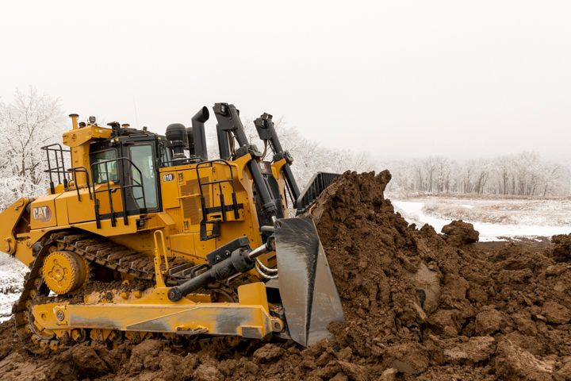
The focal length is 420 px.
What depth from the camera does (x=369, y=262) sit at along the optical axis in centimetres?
473

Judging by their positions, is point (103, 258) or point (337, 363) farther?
point (103, 258)

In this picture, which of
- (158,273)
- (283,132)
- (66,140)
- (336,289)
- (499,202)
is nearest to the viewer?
(336,289)

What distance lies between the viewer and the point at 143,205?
19.5 ft

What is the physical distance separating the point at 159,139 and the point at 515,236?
14.9 meters

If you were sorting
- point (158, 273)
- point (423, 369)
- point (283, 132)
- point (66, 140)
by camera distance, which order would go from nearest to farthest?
point (423, 369)
point (158, 273)
point (66, 140)
point (283, 132)

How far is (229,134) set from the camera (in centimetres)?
616

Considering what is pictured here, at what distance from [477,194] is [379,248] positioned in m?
59.2

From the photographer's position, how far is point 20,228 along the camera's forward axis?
6.99 meters

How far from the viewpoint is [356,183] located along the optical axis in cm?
551

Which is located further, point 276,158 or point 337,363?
point 276,158

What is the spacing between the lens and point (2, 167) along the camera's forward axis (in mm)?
20562

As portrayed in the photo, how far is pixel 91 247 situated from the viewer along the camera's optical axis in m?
5.89

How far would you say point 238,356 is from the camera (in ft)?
15.7

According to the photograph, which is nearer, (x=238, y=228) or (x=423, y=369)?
(x=423, y=369)

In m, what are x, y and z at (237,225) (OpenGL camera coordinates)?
(-0.66, -0.47, -5.78)

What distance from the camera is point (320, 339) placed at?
427cm

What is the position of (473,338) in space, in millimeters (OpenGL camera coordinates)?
(1764, -1386, -3939)

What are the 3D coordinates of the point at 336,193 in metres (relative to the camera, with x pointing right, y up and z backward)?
(0.62, -0.03, -5.06)

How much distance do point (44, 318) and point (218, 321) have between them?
3125mm

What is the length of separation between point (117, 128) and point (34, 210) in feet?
6.08

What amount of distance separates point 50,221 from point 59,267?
0.84 meters

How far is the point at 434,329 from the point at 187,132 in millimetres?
4816
